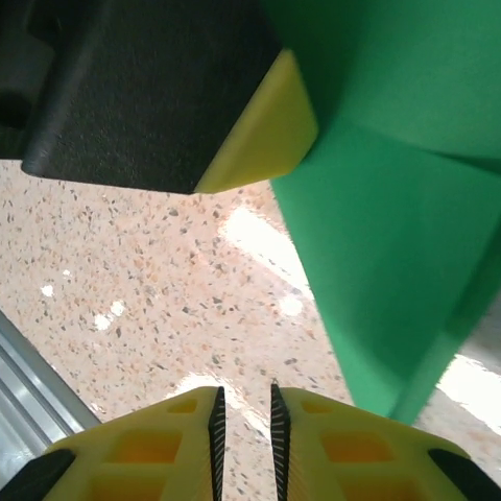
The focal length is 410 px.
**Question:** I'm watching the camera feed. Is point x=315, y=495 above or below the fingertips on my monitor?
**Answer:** below

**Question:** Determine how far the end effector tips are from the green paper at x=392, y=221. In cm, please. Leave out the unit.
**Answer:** 6.2

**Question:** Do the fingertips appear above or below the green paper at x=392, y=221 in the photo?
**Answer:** below

